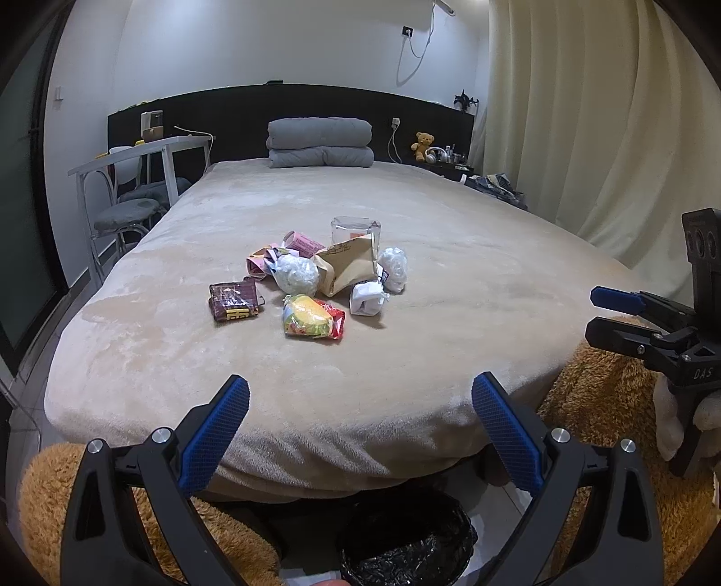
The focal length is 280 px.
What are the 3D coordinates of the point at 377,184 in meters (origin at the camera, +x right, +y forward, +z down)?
(0.059, 1.019, -0.454)

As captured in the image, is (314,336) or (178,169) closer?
(314,336)

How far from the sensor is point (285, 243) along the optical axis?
0.38 metres

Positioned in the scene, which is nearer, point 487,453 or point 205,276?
point 205,276

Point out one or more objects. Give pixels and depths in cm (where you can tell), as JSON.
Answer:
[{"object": "yellow-red snack packet", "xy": [313, 321], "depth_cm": 27.7}, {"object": "dark brown wrapper", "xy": [235, 301], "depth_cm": 28.2}, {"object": "black bag", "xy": [406, 546]}, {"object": "white crumpled wads", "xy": [392, 268], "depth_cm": 35.6}, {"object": "clear plastic container", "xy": [355, 228]}, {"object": "brown paper bag", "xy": [349, 266], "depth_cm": 32.5}]

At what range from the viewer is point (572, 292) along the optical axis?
44.8cm

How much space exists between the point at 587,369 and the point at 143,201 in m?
1.72

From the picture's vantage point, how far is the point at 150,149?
723 millimetres

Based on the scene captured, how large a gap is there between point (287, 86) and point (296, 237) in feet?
6.04

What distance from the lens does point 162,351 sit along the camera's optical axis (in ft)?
0.73

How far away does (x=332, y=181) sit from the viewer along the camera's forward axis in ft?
3.38

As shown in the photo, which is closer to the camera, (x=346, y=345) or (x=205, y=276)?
(x=346, y=345)

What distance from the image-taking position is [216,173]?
46.93 inches

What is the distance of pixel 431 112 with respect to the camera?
1.88 metres

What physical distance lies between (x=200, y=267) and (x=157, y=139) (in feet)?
3.16

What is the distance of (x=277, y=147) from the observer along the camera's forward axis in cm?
139.5

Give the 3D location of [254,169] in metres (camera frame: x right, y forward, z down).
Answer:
(-0.589, 1.315, -0.715)

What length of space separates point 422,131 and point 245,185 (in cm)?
169.4
